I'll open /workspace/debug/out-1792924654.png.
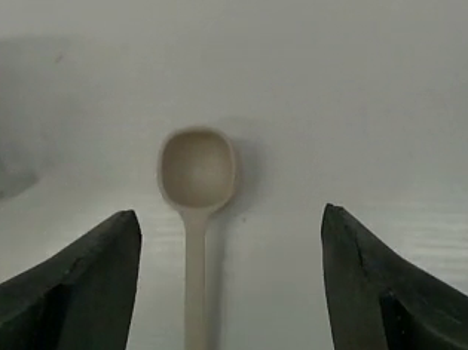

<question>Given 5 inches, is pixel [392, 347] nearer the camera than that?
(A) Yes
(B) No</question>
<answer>(A)</answer>
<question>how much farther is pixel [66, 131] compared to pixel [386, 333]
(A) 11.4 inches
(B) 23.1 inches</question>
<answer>(A)</answer>
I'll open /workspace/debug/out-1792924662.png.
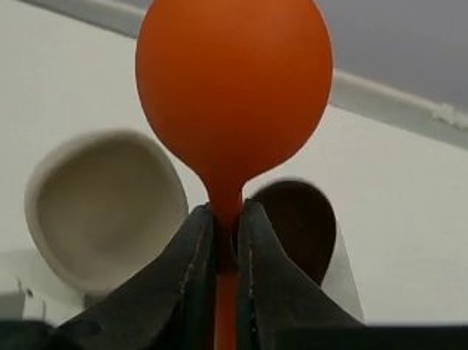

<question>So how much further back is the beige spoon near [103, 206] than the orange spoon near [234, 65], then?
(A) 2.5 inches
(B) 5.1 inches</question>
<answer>(A)</answer>
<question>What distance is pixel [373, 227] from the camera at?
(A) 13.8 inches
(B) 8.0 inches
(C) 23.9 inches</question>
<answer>(A)</answer>
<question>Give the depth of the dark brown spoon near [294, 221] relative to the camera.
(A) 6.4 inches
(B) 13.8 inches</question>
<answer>(A)</answer>
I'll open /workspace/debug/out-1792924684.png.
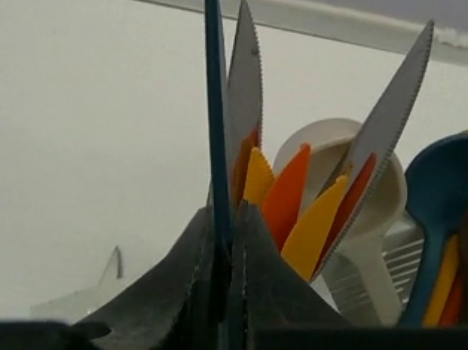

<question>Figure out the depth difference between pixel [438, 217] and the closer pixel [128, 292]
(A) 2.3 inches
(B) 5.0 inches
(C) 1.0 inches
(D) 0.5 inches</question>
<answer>(B)</answer>
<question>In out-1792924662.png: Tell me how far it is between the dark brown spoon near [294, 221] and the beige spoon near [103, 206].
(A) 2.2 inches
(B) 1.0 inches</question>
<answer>(A)</answer>
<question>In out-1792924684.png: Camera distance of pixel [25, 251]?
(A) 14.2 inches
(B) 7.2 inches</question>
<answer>(A)</answer>
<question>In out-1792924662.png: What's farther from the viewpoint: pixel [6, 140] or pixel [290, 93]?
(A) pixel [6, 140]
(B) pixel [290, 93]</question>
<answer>(A)</answer>
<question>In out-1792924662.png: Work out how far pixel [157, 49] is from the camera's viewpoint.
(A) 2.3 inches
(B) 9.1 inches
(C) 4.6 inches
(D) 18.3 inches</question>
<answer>(C)</answer>
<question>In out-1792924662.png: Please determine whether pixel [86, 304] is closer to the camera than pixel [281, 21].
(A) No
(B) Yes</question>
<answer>(A)</answer>
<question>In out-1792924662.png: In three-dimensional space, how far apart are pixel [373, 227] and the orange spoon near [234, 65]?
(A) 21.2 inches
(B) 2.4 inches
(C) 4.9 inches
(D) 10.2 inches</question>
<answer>(D)</answer>
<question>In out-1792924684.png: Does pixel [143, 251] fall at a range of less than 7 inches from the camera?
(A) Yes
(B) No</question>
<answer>(B)</answer>
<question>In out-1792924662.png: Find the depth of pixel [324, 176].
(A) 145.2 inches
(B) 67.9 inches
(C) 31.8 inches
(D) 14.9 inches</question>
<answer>(D)</answer>
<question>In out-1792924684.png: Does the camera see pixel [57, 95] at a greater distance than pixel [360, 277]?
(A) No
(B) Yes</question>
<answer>(B)</answer>
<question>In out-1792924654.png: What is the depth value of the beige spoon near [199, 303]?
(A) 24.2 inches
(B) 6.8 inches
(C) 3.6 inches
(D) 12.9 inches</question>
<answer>(D)</answer>
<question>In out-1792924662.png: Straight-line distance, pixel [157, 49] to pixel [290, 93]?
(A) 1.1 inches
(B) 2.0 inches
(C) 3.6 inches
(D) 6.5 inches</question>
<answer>(A)</answer>
